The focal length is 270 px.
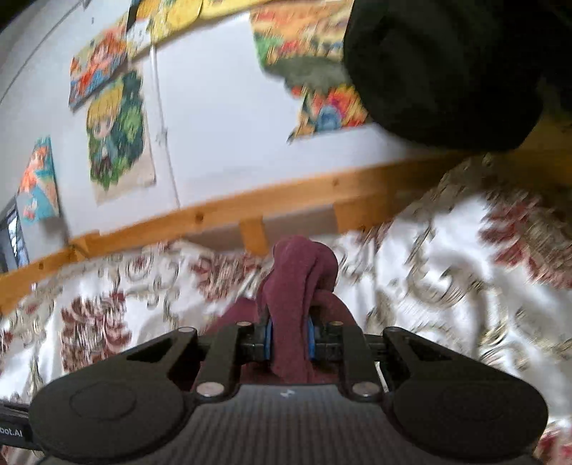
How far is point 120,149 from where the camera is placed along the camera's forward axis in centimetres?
58.3

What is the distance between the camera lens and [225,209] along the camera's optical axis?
0.515m

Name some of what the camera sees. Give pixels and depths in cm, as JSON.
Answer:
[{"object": "wooden bed rail", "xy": [215, 218], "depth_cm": 52.3}]

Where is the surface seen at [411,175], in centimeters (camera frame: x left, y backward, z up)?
(-22.7, -44.0, 13.8)

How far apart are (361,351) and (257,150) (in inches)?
21.07

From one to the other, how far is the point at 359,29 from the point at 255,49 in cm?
36.4

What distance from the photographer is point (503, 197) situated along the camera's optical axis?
0.252 metres

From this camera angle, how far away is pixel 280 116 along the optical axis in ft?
1.685

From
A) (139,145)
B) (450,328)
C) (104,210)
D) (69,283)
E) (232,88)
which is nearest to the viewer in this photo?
(450,328)

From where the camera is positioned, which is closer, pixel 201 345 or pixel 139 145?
pixel 201 345

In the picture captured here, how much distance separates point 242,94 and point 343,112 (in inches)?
8.90

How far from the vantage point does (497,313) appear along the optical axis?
0.182 meters

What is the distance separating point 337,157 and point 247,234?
241mm

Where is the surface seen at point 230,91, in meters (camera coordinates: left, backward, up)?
(0.131, -0.512, 0.358)

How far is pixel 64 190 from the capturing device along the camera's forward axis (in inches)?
25.78

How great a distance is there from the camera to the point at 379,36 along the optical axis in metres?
0.198

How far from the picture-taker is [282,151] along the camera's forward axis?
1.748 feet

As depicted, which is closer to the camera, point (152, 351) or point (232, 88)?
point (152, 351)
